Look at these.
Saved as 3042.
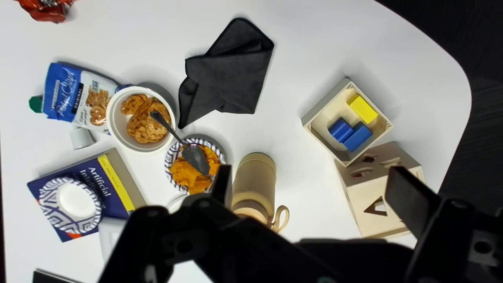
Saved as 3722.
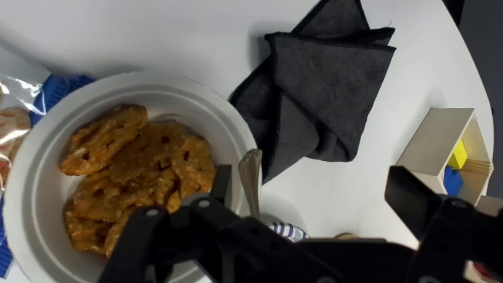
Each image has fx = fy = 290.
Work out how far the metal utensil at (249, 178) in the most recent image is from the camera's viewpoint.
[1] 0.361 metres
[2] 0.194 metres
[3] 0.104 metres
[2] 0.194 metres

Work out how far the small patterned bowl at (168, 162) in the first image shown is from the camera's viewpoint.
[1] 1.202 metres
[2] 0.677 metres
[2] 0.677 metres

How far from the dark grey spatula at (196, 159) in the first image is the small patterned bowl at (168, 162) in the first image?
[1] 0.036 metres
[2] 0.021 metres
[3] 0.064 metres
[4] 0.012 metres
[3] 0.064 metres

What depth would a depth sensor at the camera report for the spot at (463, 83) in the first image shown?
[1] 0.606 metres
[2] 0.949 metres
[1] 0.606 metres

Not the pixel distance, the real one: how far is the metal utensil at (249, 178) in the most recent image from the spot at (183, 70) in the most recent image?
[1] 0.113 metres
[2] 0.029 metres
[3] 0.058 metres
[1] 0.113 metres

